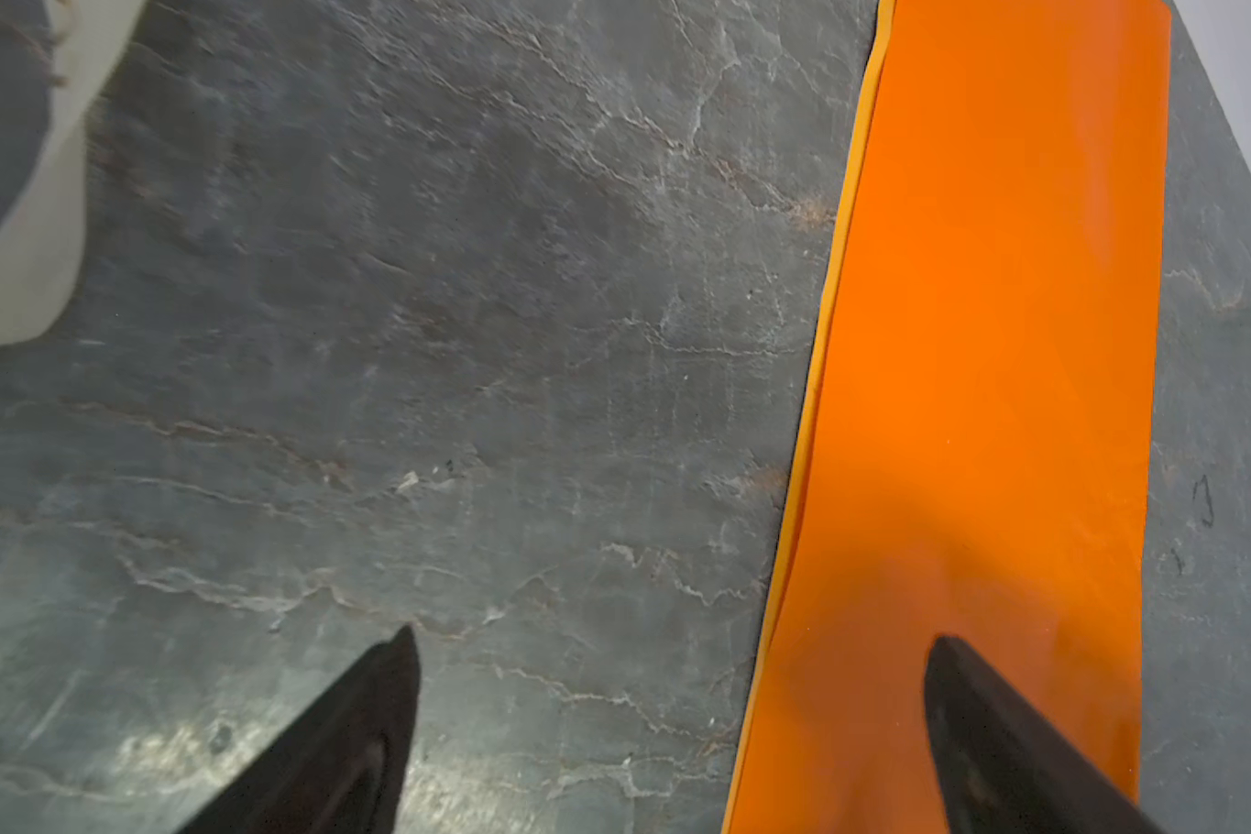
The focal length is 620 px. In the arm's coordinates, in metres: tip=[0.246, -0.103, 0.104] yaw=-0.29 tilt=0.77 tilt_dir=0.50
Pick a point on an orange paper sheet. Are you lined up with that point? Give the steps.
Orange paper sheet: at (964, 516)
Going straight down, the gripper lands at: (455, 541)
Gap right in the image ~ 0.240 m
Gap up in the image ~ -0.023 m (as if seen from straight overhead; perspective puts the point's pixel above the landing spot)
Image right, in the arm's axes = (cos(yaw), sin(yaw)) = (cos(-0.29), sin(-0.29)) = (0.958, -0.286)
Image up, in the arm's axes = (-sin(yaw), cos(yaw)) = (0.286, 0.958)
Move = gap right * image right + gap up * image up = 0.240 * (0.958, -0.286) + (-0.023) * (0.286, 0.958) = (0.223, -0.091) m
New position = tip + move = (0.246, -0.103) + (0.223, -0.091) = (0.469, -0.194) m
Distance to move = sqrt(0.223**2 + (-0.091)**2) = 0.241 m
Lined up (within 0.02 m)? 0.241 >= 0.02, so no
